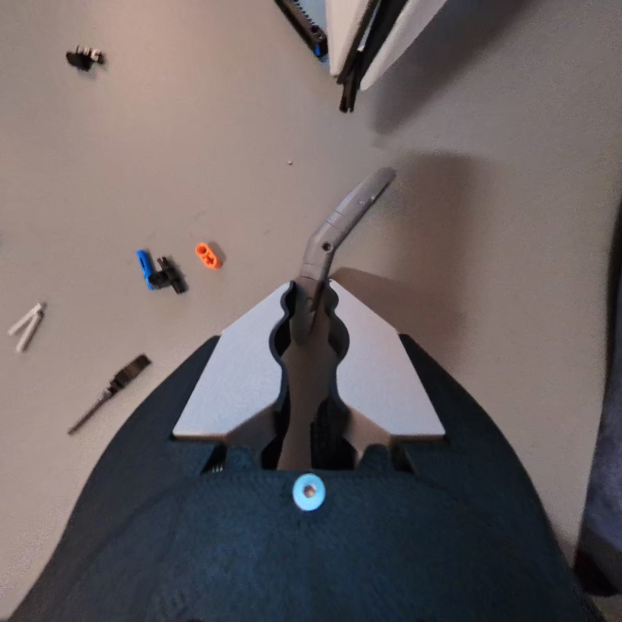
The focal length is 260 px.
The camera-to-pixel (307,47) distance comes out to six inches.
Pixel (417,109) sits six inches from the camera.
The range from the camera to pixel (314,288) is six inches.
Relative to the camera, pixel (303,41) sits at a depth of six inches.
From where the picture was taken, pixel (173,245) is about six inches away.
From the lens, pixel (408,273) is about six inches away.
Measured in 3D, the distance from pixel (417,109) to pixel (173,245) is seven inches.
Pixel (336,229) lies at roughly six inches from the camera.
